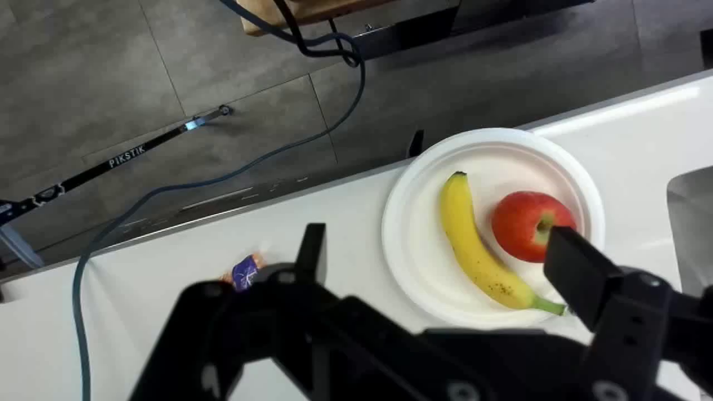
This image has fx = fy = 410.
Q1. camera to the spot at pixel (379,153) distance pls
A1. It's 137.8 cm away.

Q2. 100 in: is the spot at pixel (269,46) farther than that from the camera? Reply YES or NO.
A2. NO

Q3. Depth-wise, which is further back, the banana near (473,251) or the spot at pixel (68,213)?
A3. It would be the spot at pixel (68,213).

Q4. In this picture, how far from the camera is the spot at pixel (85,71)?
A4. Roughly 148.3 cm.

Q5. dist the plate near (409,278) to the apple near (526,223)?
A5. roughly 14.7 cm

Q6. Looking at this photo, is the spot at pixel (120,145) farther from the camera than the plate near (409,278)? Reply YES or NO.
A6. YES

